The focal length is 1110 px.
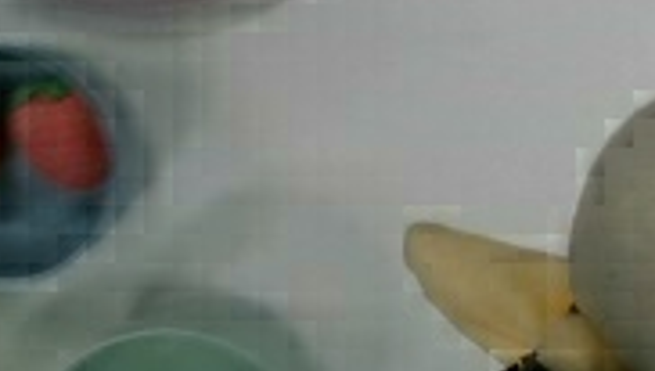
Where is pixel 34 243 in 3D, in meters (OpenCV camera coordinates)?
(-0.136, 0.027, 0.552)

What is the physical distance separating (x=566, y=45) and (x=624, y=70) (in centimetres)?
3.1

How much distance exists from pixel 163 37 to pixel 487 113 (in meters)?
0.164

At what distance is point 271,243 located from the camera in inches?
21.93

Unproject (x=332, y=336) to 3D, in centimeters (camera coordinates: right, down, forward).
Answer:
(0.3, 7.4, 54.8)

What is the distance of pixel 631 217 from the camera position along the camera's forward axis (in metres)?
0.136

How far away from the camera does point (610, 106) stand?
0.537 metres

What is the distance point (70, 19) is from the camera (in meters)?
0.563

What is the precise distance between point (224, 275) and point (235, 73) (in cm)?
10.0

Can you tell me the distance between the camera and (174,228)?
564 millimetres

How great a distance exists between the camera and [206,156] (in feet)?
1.852

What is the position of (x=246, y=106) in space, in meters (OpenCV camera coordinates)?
(-0.040, -0.039, 0.564)

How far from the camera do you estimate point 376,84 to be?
55.5 cm

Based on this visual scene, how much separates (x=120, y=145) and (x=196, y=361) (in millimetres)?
111

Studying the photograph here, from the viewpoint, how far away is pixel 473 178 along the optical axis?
54.4cm

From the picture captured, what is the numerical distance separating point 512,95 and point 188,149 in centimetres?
16.3

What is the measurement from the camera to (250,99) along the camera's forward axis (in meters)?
0.563

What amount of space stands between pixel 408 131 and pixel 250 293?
0.364 feet
